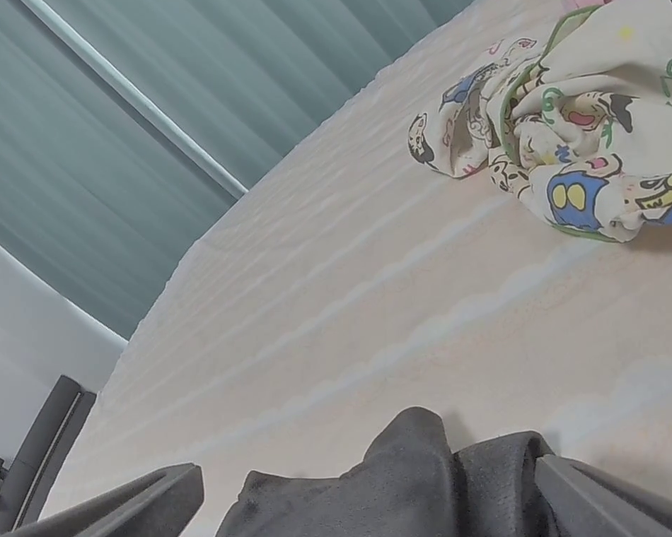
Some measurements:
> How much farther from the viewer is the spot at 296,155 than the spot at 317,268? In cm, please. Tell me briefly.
67.6cm, approximately.
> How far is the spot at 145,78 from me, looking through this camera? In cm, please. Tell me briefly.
Close to 135.9cm.
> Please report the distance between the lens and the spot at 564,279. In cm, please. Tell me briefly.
15.1cm from the camera.
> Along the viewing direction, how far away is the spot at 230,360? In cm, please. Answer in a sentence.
It's 37.9cm away.
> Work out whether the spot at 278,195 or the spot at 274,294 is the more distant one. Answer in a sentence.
I'd go with the spot at 278,195.
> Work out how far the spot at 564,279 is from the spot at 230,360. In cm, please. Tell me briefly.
About 33.0cm.
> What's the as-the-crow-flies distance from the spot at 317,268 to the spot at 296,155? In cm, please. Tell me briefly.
About 75.8cm.
